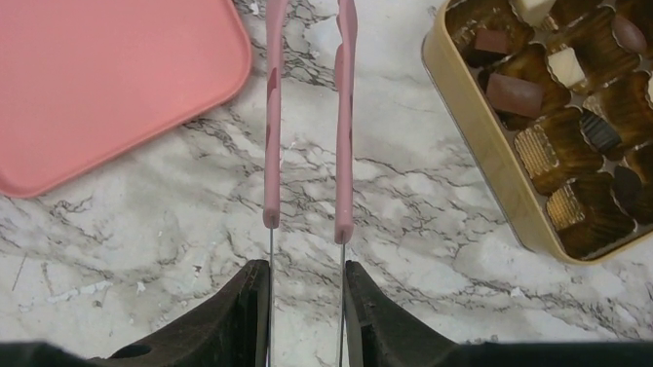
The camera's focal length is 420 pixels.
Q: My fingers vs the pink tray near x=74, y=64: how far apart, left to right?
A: Should be 17.8 cm to the left.
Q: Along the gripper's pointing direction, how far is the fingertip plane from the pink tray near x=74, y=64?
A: 20.4 cm along the approach axis.
